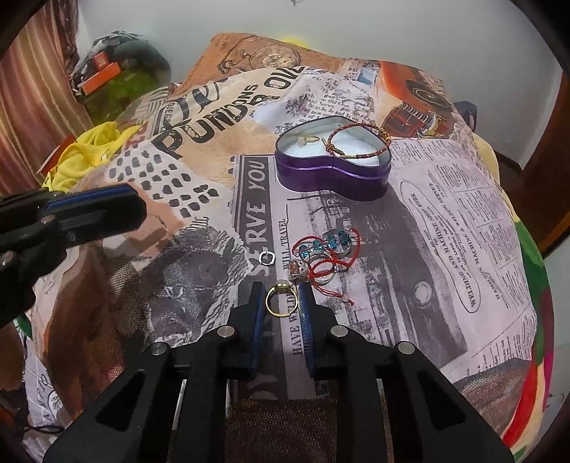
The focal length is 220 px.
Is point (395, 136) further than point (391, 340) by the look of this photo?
Yes

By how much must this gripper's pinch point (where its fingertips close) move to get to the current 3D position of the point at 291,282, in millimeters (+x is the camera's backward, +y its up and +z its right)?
(-2, 8, 7)

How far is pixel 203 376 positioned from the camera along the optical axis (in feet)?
0.18

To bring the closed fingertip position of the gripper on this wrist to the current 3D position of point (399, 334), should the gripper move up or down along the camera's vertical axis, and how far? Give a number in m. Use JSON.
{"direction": "down", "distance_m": 0.020}

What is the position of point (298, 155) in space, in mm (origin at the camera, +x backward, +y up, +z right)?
(-178, 68, 17)

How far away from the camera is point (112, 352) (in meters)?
0.09

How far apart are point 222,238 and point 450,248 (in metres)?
0.17

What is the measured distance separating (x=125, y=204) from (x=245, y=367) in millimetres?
81

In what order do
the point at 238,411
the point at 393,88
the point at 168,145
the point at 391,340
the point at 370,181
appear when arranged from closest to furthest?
the point at 238,411
the point at 391,340
the point at 370,181
the point at 168,145
the point at 393,88

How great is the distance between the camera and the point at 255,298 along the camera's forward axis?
0.10 meters

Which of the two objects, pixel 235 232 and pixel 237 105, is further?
pixel 237 105

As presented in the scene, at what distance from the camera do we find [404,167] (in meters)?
0.19

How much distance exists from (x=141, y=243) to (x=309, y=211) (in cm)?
12.2

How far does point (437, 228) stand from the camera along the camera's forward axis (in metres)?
0.14

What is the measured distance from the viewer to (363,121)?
0.24 m

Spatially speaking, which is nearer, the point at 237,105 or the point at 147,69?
the point at 237,105

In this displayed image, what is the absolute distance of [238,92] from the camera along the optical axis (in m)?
0.29

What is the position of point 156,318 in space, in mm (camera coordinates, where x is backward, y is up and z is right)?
(-102, -46, -66)

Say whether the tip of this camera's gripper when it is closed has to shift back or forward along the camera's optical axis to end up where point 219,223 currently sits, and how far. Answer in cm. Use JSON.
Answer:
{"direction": "forward", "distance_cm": 2.0}

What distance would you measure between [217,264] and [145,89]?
5.702 ft

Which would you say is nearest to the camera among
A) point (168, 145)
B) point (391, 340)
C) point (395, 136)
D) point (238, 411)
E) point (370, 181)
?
point (238, 411)

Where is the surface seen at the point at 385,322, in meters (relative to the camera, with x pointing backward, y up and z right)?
(-0.109, -0.050, 0.062)

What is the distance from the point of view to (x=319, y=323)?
8.5cm

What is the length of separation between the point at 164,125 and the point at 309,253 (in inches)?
12.12

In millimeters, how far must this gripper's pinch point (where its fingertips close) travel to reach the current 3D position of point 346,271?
44

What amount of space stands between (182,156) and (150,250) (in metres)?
0.11

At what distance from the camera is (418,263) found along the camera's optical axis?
0.417 feet
